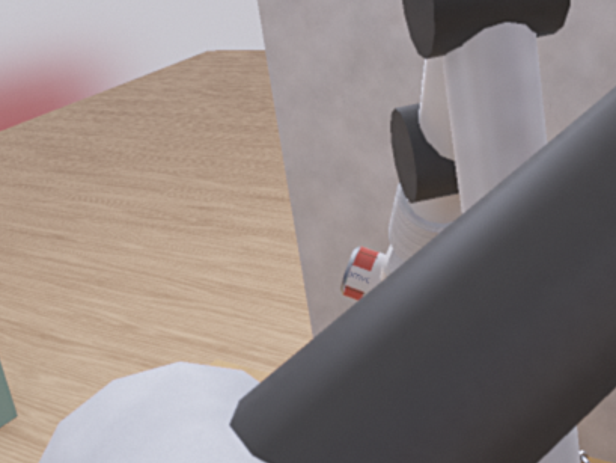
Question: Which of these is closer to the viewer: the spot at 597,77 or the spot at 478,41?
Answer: The spot at 478,41.

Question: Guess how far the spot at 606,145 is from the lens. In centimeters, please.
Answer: 31.9 centimetres.

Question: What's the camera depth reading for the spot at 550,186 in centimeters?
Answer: 31.3 centimetres.

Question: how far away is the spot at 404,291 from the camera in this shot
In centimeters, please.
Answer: 29.8 centimetres.

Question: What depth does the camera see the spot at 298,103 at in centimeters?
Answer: 134.8 centimetres.

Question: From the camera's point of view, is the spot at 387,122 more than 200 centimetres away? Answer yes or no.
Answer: No.

